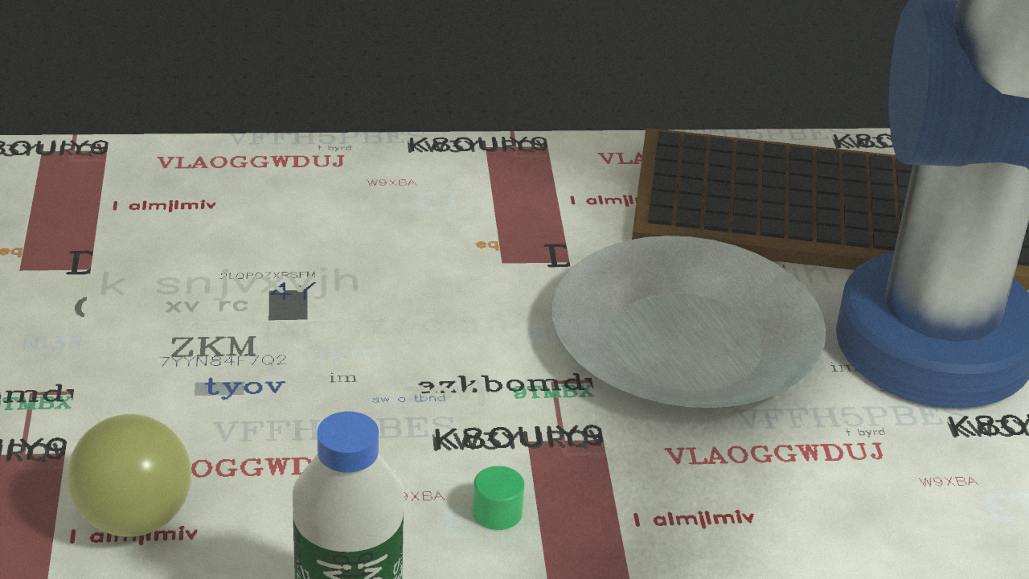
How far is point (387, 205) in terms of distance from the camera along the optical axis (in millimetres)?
1304

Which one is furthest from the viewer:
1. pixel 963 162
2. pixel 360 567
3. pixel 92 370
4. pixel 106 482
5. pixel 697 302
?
pixel 697 302

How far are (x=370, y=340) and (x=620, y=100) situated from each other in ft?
6.518

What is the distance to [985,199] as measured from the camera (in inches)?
43.13

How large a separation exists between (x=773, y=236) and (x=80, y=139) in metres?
0.495

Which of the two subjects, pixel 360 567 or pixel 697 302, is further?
pixel 697 302

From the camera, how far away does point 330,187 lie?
1317 millimetres

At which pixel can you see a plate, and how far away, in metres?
(688,322), 1.212 metres

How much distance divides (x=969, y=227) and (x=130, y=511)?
0.507 metres

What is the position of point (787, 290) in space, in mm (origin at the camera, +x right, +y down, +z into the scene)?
(176, 1, 1219)

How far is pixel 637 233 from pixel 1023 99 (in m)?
0.311

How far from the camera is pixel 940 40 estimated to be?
3.430 ft

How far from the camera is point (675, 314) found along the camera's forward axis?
3.994 feet

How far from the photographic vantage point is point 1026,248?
1276 millimetres

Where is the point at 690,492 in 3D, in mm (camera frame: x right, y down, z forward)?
(102, 117, 1093)

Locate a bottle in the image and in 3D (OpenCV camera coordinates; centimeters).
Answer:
(348, 506), at (-8.1, 10.6, 92.1)

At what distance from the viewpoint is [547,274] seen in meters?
1.251

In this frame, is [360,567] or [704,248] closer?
[360,567]

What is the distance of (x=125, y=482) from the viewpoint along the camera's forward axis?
3.283ft
